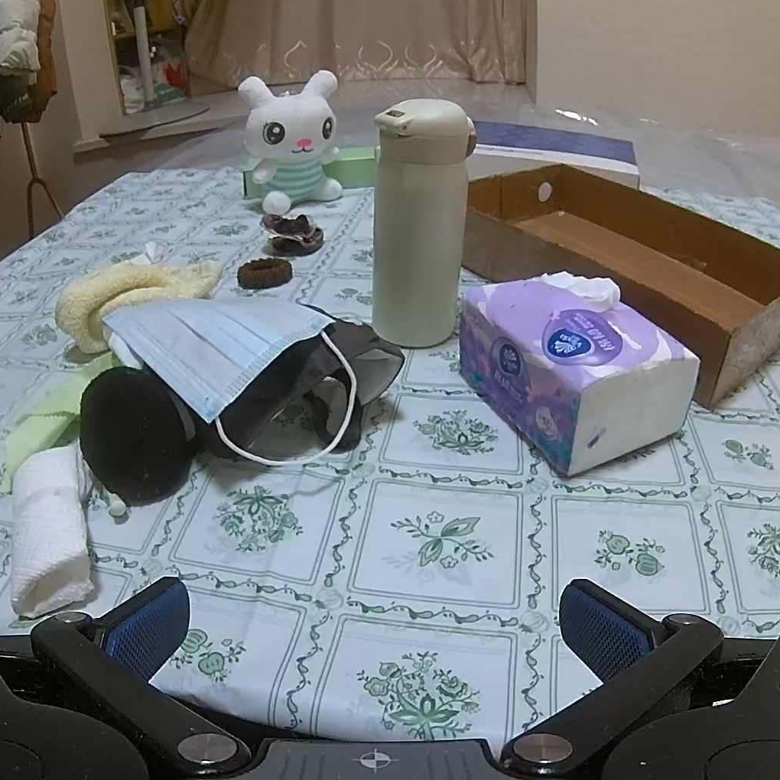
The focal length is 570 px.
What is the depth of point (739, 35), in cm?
96.9
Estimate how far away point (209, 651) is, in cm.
24.7
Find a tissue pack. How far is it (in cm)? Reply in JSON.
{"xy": [575, 369], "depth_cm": 28.2}
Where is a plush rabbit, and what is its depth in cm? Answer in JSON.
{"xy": [292, 144], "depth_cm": 62.3}
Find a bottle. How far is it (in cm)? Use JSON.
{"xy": [418, 224], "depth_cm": 36.8}
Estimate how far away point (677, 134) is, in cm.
106.8
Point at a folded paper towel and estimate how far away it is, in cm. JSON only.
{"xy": [47, 545], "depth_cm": 26.0}
